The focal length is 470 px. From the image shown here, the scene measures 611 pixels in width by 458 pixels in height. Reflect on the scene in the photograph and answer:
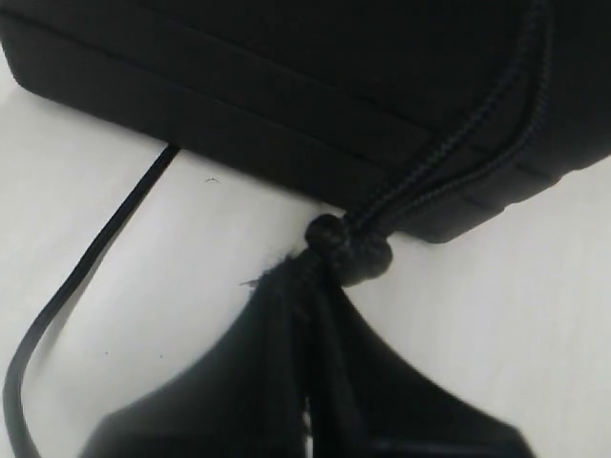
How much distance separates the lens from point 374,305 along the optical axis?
288 mm

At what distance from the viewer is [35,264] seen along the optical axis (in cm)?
25.0

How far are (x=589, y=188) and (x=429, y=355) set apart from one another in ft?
0.60

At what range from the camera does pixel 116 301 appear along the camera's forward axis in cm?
25.4

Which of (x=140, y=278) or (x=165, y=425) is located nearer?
(x=165, y=425)

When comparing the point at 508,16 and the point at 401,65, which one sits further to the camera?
the point at 401,65

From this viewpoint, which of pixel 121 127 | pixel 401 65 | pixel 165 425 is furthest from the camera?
pixel 121 127

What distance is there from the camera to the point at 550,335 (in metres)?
0.31

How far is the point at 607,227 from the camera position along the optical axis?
346mm

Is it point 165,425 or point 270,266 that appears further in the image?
point 270,266

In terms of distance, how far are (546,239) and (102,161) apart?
0.30 meters

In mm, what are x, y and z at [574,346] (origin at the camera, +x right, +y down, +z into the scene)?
(178, 92, 312)

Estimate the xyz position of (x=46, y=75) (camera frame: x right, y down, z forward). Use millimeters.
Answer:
(-131, -67, 242)

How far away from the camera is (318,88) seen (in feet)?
0.65

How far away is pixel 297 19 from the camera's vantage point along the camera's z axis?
16.9 centimetres

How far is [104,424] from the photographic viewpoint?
9.32 inches

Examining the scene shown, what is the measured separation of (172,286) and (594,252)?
0.29m

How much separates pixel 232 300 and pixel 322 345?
19.3 cm

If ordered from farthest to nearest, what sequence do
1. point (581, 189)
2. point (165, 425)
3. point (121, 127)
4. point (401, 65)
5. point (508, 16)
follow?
point (581, 189)
point (121, 127)
point (401, 65)
point (508, 16)
point (165, 425)

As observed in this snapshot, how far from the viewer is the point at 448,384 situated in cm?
28.5

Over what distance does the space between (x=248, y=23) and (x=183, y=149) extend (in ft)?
0.42

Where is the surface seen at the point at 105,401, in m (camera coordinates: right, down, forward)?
(-0.100, 0.098, 0.240)
